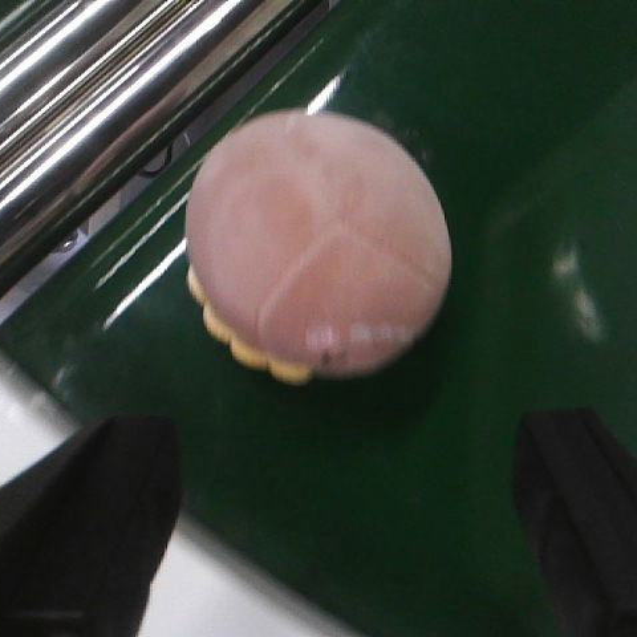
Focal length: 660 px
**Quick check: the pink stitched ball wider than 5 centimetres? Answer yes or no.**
Yes

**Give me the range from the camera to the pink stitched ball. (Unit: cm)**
20.0 centimetres

